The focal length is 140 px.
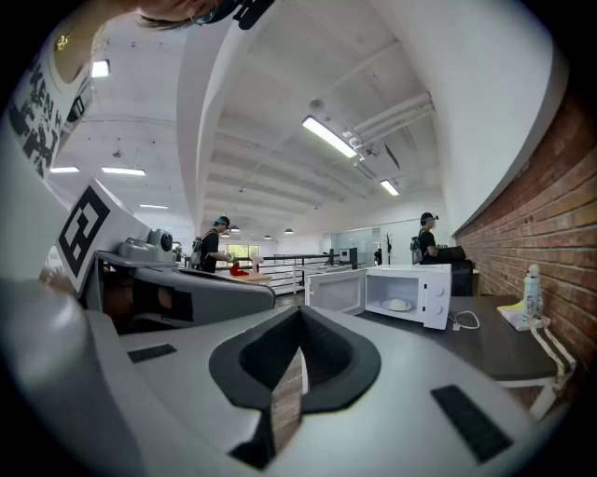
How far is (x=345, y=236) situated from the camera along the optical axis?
17.351ft

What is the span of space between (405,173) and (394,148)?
47.40 inches

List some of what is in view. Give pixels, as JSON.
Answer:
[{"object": "metal railing", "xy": [281, 271]}]

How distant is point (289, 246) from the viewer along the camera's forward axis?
5630 mm

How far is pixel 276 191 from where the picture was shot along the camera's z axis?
4.76 m

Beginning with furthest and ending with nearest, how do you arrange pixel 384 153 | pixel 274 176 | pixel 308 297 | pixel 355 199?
pixel 355 199, pixel 274 176, pixel 384 153, pixel 308 297

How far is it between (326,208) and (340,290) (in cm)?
537.3

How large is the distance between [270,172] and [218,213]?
10.547 feet

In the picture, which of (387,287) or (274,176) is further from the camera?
(274,176)

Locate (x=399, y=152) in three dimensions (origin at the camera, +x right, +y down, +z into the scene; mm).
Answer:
(2147, -1848, 2417)

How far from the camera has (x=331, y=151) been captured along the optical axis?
9.810 ft

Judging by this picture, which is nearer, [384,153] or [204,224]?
[384,153]

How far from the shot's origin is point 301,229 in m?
5.83

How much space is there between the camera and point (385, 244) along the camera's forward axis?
4.55 meters

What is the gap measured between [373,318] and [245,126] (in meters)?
3.23

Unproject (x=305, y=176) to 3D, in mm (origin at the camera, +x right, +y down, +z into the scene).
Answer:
(140, -1910, 4228)

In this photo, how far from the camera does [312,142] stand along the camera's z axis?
8.814 ft

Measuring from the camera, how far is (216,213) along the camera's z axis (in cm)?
545.2
